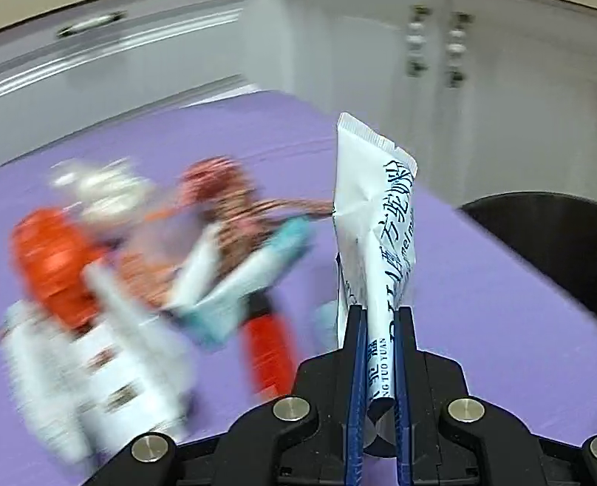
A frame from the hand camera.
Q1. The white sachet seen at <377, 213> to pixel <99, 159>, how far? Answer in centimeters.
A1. 33.9 cm

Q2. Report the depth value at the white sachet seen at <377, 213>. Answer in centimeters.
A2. 14.3 cm

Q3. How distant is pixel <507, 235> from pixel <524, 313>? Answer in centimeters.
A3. 24.3 cm

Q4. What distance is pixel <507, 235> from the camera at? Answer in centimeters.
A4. 43.9 cm

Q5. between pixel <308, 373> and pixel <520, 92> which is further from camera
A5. Pixel <520, 92>

